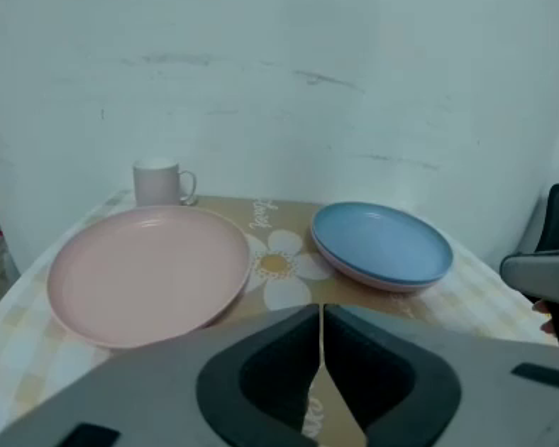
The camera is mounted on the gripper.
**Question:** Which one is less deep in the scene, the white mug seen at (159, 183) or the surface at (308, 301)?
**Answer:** the surface at (308, 301)

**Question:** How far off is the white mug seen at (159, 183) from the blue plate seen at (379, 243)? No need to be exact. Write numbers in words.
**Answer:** sixteen inches

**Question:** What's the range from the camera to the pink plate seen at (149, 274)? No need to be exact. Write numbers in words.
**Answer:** ten inches

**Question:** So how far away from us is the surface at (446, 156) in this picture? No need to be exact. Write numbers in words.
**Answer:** nineteen inches

